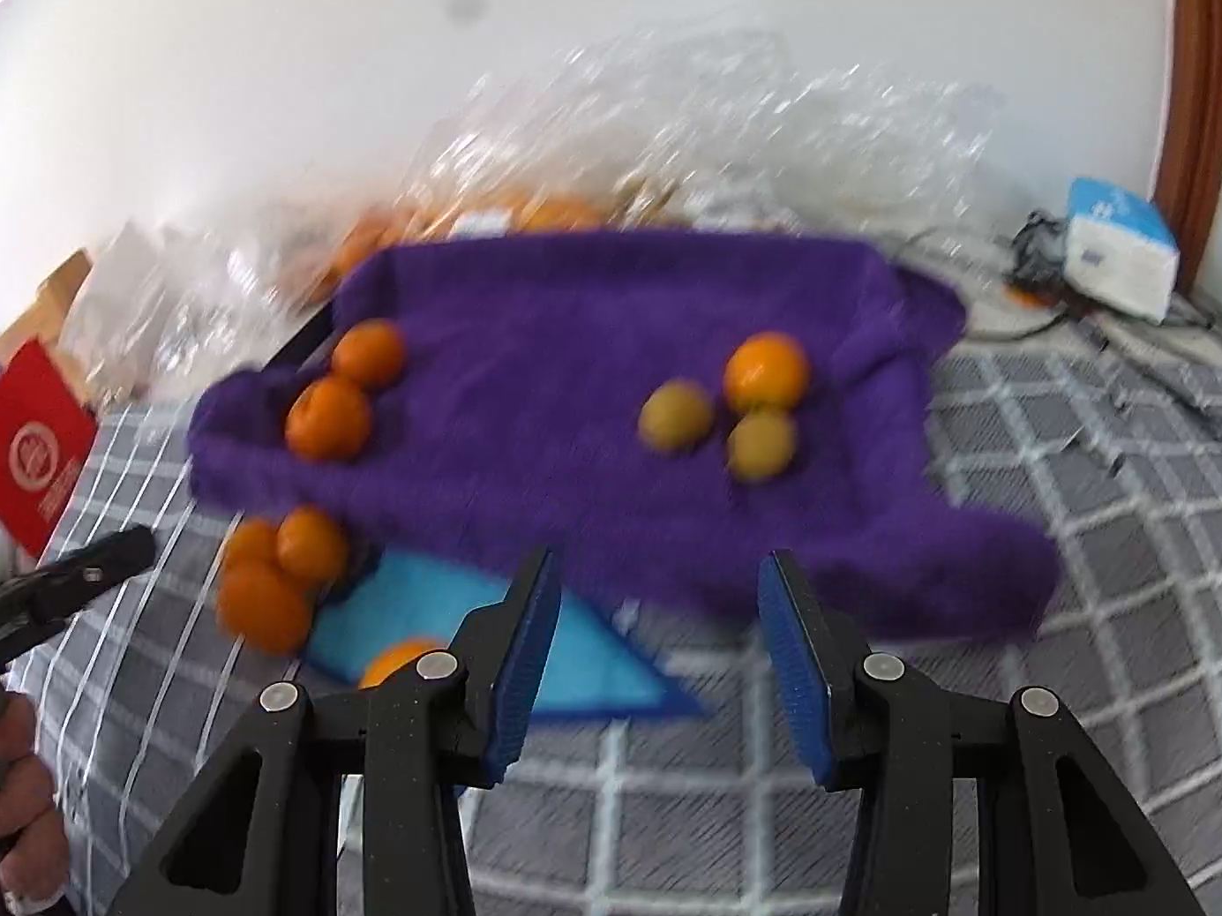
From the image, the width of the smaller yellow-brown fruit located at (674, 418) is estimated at 1.2in.
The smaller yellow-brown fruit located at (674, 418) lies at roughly 8.1in from the camera.
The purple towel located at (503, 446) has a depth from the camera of 9.0in.
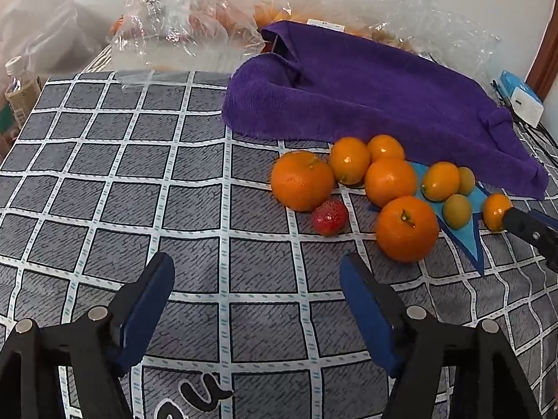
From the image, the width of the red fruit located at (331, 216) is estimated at 0.9in.
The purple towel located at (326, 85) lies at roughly 11.1in from the camera.
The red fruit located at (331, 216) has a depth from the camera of 6.4in.
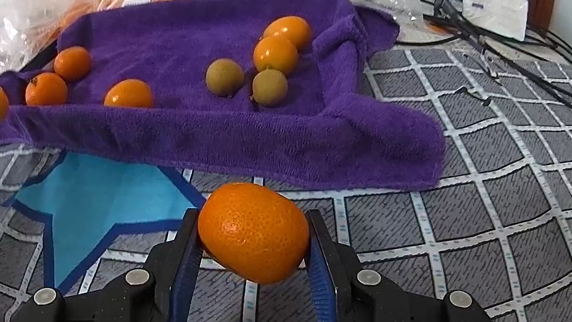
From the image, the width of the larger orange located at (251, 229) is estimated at 1.5in.
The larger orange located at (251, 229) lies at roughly 3.7in from the camera.
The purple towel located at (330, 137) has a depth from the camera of 5.8in.
